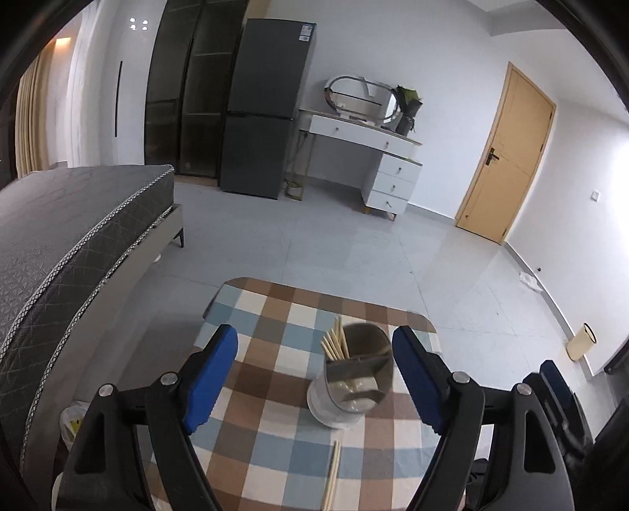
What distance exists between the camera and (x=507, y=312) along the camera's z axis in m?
1.36

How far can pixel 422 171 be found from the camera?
82.26 inches

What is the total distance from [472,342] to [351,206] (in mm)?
1462

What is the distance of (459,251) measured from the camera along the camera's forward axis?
1.93 meters

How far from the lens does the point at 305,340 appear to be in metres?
0.51

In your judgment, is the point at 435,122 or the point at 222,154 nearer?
the point at 222,154

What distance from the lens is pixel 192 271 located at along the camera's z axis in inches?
41.56

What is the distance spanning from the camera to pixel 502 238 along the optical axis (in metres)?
2.47

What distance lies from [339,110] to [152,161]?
1.70 m

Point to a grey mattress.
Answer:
[71, 232]

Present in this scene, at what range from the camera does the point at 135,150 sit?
5.125 ft

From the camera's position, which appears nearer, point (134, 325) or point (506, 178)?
point (134, 325)

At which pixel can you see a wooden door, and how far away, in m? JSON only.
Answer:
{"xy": [506, 153], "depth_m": 1.792}

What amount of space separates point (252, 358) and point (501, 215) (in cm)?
314.0

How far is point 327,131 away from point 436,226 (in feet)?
4.82

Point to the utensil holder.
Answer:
(347, 393)

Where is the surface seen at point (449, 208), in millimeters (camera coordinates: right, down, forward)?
(1499, -661, 2318)

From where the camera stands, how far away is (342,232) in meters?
1.66

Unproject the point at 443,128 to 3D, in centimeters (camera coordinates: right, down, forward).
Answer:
(123.1, -132.2, 177.2)

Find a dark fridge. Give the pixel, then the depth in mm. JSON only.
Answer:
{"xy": [267, 106], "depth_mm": 1348}

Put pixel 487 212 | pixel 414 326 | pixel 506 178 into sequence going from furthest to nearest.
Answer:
1. pixel 487 212
2. pixel 506 178
3. pixel 414 326

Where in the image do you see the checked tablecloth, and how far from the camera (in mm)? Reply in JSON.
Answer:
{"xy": [271, 440], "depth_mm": 325}

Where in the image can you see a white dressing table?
[377,153]
